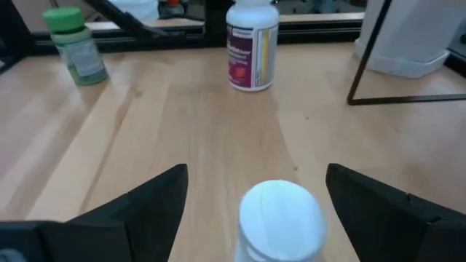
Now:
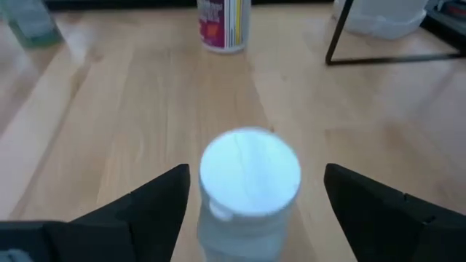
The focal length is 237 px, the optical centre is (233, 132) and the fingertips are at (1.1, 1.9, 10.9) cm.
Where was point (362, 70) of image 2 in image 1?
[385, 109]
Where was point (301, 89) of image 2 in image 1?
[324, 129]
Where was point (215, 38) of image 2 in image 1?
[242, 79]
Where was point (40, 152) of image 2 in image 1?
[88, 183]
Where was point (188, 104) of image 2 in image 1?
[216, 141]
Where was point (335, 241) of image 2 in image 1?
out of view
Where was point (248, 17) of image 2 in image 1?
[274, 57]
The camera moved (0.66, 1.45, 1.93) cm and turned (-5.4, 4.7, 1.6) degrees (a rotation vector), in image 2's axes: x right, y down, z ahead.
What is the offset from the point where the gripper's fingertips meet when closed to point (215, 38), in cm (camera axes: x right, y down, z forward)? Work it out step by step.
In image 1: (242, 79)
Lens distortion: small
With the camera's turn undone = (242, 79) rotated by (5.4, -4.7, -1.6) degrees = (221, 55)
Disparity in y = 55 - 38 = 17 px
Pixels from centre = 55 - 132 = -77 px
Depth = (focal length · move down - pixels from centre · move ahead) / disparity = (237 · 1.45 - (-77) · 1.93) / 17 = (343.65 - (-148.61)) / 17 = 492.26 / 17 = 29.0 cm
Right of the camera ≈ -2.3 cm
Down from the camera ≈ -11.7 cm
From the fingertips = (right, down, depth) - fingertips = (-2.3, -11.7, 29.0) - (1.1, 1.9, 10.9) = (-3.4, -13.6, 18.1) cm
Between the fingers? no
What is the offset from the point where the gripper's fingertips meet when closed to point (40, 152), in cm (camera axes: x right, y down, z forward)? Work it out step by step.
In image 1: (88, 183)
Lens distortion: small
With the camera's turn undone = (88, 183) rotated by (5.4, -4.7, -1.6) degrees = (64, 167)
Disparity in x = 64 - 40 = 24 px
Pixels from centre = 64 - 233 = -169 px
Depth = (focal length · move right - pixels from centre · move ahead) / disparity = (237 · 0.66 - (-169) · 1.93) / 24 = (156.42 - (-326.17)) / 24 = 482.59 / 24 = 20.1 cm
Right of the camera ≈ -16.7 cm
Down from the camera ≈ 1.7 cm
From the fingertips = (right, down, depth) - fingertips = (-16.7, 1.7, 20.1) - (1.1, 1.9, 10.9) = (-17.8, -0.2, 9.2) cm
Between the fingers? no
